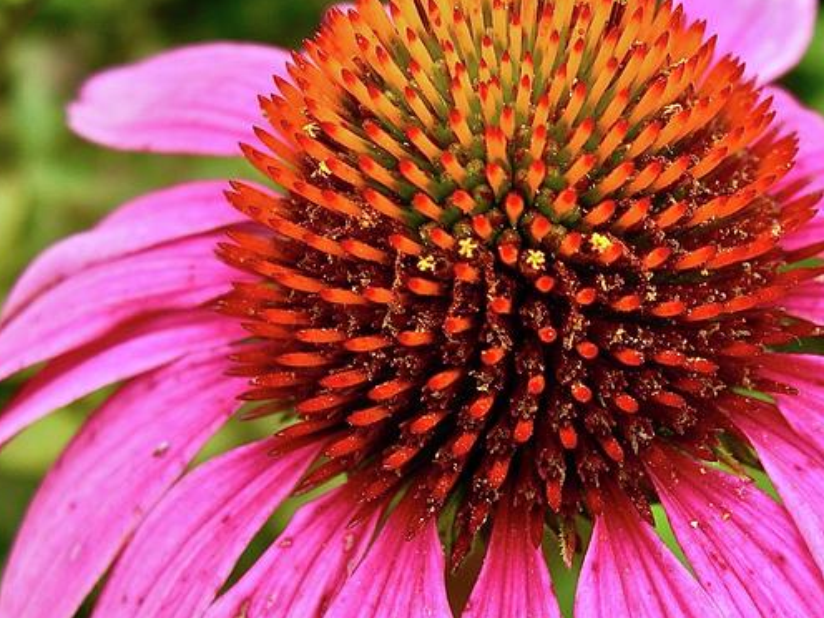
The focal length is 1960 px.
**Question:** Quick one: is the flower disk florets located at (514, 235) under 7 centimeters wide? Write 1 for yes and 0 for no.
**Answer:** 1

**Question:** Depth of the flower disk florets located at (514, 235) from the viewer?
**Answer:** Approx. 12.5 centimeters

